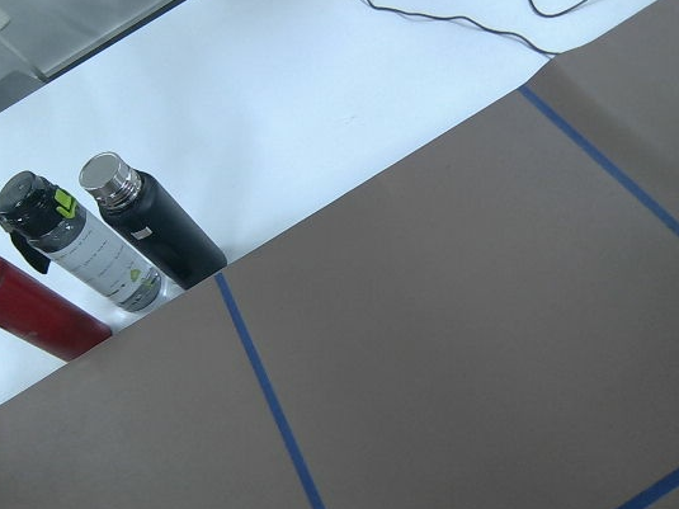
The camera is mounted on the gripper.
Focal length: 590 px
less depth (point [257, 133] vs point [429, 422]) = point [429, 422]
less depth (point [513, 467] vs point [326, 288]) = point [513, 467]
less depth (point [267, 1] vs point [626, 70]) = point [626, 70]
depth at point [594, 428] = 0.47 meters
